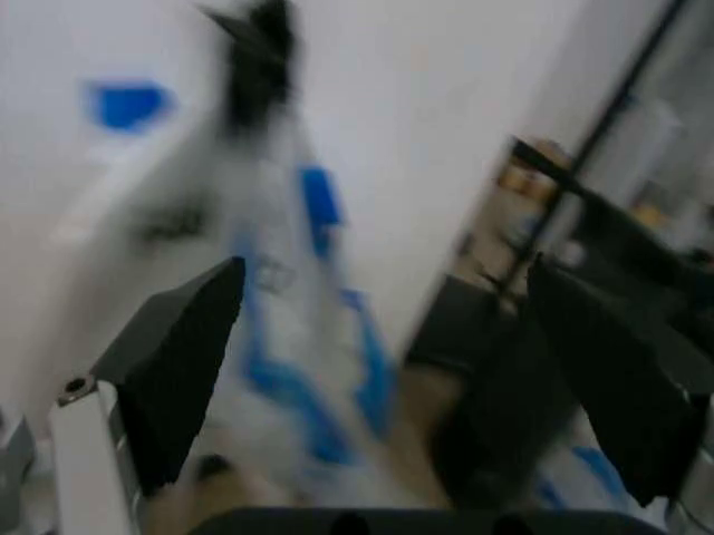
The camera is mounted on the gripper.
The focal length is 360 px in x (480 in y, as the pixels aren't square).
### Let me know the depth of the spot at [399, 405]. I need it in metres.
1.037 m

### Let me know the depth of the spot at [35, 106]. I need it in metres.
0.289 m

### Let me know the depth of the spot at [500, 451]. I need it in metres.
0.826 m

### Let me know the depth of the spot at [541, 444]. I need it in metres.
0.806 m

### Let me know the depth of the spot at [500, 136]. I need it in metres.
0.674 m

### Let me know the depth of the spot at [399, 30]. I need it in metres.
0.442 m

